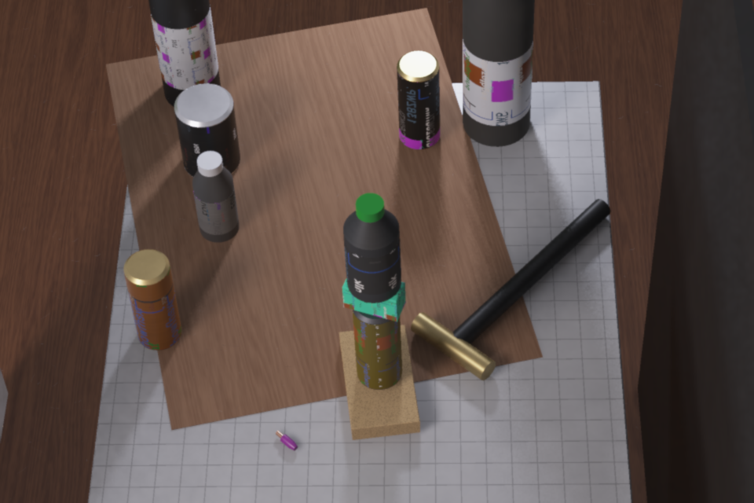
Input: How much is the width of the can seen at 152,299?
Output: Approximately 0.05 m
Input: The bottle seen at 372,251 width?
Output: Approximately 0.06 m
